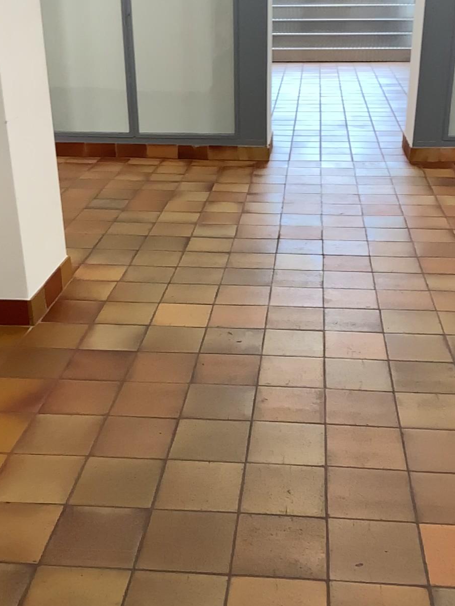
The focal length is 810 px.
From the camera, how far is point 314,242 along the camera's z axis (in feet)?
14.8

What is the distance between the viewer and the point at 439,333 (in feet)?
11.1

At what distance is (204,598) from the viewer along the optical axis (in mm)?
2009

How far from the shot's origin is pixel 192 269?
13.6ft

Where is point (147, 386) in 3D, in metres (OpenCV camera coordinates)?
(-0.30, 0.31, 3.00)

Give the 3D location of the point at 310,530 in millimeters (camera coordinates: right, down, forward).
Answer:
(231, 634, 2241)

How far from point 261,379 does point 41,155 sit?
1.45 metres

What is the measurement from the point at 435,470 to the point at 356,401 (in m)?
0.46

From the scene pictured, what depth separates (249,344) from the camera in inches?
131

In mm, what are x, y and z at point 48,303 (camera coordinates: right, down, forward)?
(-813, 2, 3692)

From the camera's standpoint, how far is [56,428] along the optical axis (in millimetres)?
2742

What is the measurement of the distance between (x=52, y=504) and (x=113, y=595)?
1.41ft

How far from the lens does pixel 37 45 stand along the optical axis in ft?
11.6

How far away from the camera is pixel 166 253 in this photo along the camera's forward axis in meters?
4.35

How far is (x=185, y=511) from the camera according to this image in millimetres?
2330
